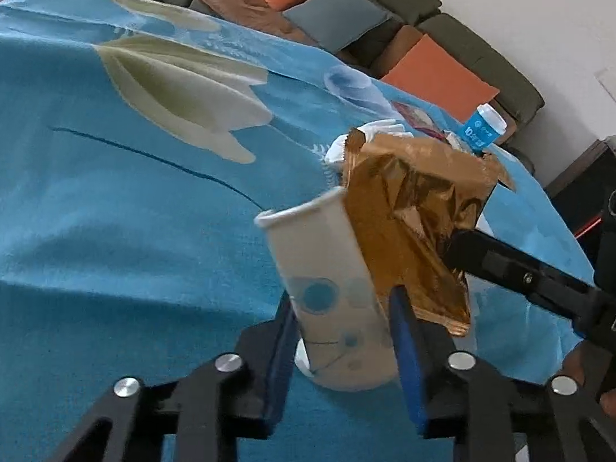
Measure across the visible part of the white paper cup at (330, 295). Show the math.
Physical size ~ 2.6 cm
Edge pixels: (293, 308), (371, 282)
Size in the image = sqrt((371 - 293)**2 + (308 - 282)**2) = 82 px
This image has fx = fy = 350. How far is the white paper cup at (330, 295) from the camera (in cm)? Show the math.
Distance from the camera = focal length * physical size / size in the image = 350 * 2.6 / 82 = 11.1 cm
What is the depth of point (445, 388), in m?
0.070
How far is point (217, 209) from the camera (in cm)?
15.7
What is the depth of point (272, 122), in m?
0.239
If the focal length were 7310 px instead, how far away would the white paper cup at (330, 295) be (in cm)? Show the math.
Distance from the camera = focal length * physical size / size in the image = 7310 * 2.6 / 82 = 231.8 cm
